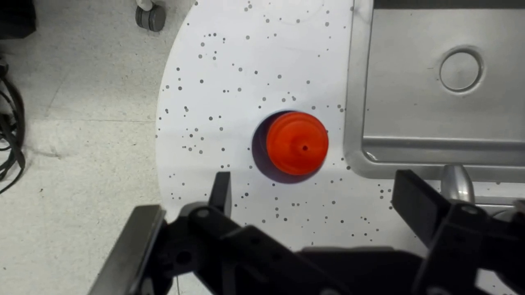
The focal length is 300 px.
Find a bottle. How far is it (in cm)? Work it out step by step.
Pixel: (297, 143)
Edge pixels: (295, 176), (298, 111)
Apparent size = √((298 − 295)² + (176 − 111)²) = 65 px
Actual size ≈ 3.4 cm
Depth = focal length × actual size / apparent size = 300 × 3.4 / 65 = 15.7 cm
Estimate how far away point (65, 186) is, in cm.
85.5
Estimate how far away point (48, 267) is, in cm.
90.4
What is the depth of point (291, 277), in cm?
7.4
